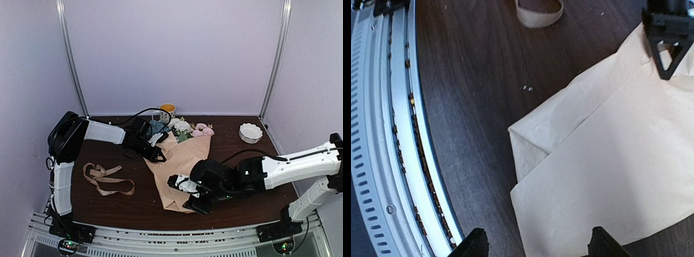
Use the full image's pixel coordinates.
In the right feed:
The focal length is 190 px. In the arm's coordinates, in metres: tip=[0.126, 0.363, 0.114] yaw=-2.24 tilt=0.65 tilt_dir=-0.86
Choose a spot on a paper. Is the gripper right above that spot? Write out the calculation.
Paper: at (623, 158)
Going straight down, the gripper lands at: (524, 209)
Offset right in the picture ~ 0.113 m
Offset up in the picture ~ 0.050 m
Picture right, in the arm's axes = (cos(yaw), sin(yaw)) = (cos(-2.24), sin(-2.24)) = (-0.620, -0.784)
Picture up, in the arm's axes = (-sin(yaw), cos(yaw)) = (0.784, -0.620)
Move = offset right * picture right + offset up * picture up = 0.113 * (-0.620, -0.784) + 0.050 * (0.784, -0.620) = (-0.031, -0.120) m
Goal = tip + move = (0.126, 0.363) + (-0.031, -0.120) = (0.095, 0.243) m
Distance to move = sqrt((-0.031)**2 + (-0.120)**2) = 0.124 m
Lined up (within 0.02 m)? 0.124 >= 0.02, so no
